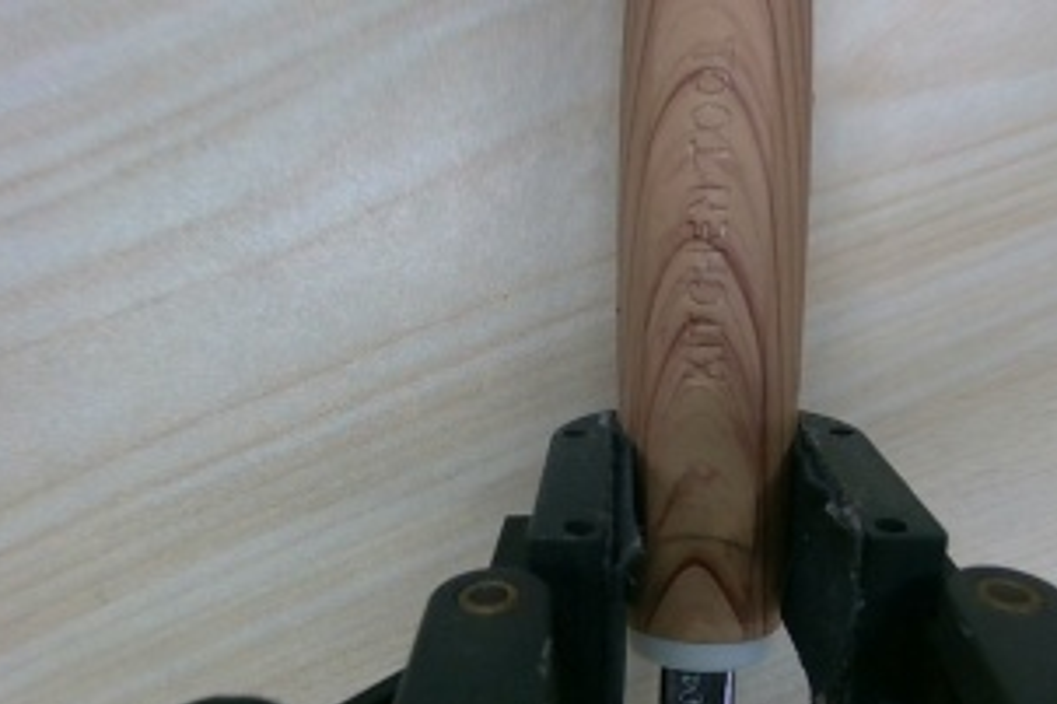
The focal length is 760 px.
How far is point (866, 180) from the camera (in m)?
0.126
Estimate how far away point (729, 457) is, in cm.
9.2
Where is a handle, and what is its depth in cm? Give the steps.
Location: (715, 96)
Opposite edges: (619, 318), (798, 323)
Span in pixels = √((798 − 619)² + (323 − 318)²) = 179 px
Actual span ≈ 2.2 cm
Distance from the camera = focal length × actual span / span in pixels = 760 × 2.2 / 179 = 9.3 cm
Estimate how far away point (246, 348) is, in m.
0.118
